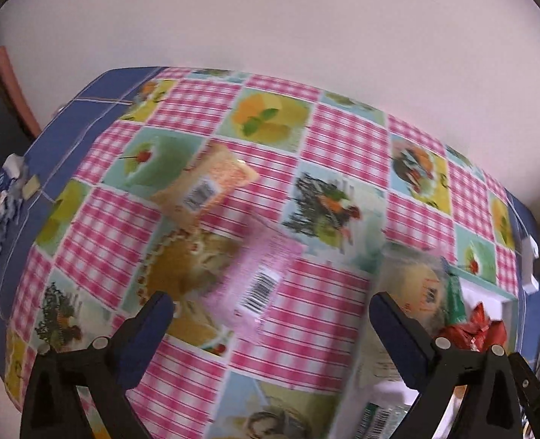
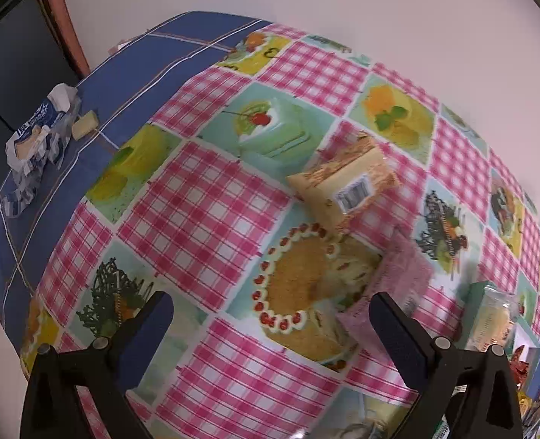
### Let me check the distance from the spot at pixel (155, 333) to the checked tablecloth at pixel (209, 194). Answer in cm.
14 centimeters.

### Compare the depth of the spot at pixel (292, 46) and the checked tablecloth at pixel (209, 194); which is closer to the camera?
The checked tablecloth at pixel (209, 194).

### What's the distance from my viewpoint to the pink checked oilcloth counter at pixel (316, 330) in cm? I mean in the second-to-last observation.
20 centimeters.

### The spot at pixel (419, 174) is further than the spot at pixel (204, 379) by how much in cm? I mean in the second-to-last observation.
13 centimeters.

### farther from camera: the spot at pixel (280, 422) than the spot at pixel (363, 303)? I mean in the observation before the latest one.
No.

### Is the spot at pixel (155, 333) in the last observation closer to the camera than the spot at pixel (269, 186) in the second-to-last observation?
Yes.

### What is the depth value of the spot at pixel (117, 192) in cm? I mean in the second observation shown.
20 centimeters.

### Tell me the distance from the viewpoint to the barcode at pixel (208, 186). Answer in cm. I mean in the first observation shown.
22 centimeters.

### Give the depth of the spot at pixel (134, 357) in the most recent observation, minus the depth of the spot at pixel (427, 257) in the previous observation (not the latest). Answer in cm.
-12 centimeters.

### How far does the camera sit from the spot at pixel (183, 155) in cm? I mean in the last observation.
22 centimeters.

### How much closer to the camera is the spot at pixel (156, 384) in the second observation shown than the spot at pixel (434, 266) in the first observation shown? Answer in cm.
3 centimeters.

